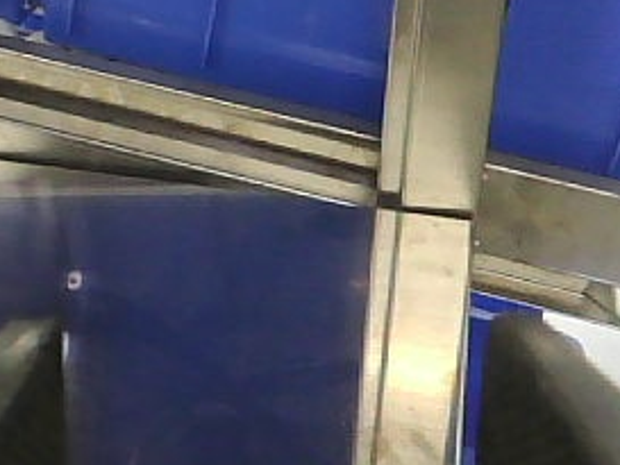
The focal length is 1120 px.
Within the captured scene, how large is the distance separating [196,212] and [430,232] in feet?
0.48

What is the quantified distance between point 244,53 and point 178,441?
346mm

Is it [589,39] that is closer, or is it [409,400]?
[409,400]

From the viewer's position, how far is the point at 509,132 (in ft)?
2.60

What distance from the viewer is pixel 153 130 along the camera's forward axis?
0.76m

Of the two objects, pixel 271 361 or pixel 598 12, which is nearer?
pixel 271 361

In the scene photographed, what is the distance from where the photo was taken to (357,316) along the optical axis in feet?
2.02

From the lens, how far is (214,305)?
619 mm

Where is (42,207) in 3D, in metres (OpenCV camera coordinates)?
(-0.166, -0.015, 0.696)

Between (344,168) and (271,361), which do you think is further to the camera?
(344,168)

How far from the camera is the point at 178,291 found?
0.63 metres

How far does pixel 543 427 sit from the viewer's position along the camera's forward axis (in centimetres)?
10.2

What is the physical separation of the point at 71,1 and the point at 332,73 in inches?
7.66

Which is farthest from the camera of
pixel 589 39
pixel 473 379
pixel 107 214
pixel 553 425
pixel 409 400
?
pixel 473 379

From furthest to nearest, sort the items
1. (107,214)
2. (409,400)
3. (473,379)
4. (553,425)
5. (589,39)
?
(473,379), (589,39), (107,214), (409,400), (553,425)

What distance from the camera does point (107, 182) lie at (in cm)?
72.7

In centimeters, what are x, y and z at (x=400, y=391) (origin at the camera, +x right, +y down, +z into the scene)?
(4.4, 7.7, 56.4)

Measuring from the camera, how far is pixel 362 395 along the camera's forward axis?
1.836ft

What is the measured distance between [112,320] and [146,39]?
10.64 inches

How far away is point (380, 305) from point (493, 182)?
0.18 meters

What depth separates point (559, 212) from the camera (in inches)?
30.24

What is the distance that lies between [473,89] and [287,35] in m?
0.16

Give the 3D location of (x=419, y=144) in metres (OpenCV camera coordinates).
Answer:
(0.067, -0.055, 0.698)
